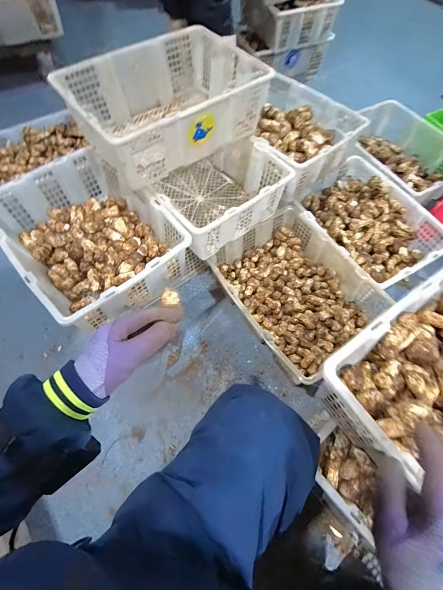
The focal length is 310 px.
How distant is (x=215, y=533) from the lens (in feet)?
1.130

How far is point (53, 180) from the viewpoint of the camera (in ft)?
2.823

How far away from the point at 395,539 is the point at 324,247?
2.584 feet

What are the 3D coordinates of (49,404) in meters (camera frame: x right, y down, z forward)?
(-0.173, 0.110, 0.307)

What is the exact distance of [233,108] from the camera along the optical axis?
0.757 m

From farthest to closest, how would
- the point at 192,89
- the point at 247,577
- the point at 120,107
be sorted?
the point at 192,89
the point at 120,107
the point at 247,577

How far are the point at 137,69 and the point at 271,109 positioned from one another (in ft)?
1.555

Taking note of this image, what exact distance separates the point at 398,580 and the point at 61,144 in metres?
1.374

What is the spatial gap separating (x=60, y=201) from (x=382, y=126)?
128.1cm

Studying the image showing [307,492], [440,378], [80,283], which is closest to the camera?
[307,492]

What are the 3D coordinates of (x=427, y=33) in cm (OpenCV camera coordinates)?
(121.4, -154.3, 180.3)

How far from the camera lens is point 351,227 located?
988mm

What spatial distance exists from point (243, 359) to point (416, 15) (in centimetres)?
246.7

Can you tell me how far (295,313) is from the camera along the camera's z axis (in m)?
0.901

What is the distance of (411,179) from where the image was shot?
116.2 centimetres

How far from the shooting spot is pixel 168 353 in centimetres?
91.4

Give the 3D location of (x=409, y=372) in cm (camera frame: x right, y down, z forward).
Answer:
(29.3, 12.1, 47.6)

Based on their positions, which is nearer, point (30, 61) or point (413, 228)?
point (413, 228)

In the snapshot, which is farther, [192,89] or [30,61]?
[30,61]

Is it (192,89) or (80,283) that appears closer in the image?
(80,283)

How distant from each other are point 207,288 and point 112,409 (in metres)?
0.454

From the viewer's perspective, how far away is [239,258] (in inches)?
38.95

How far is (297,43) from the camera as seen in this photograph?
1.389 meters
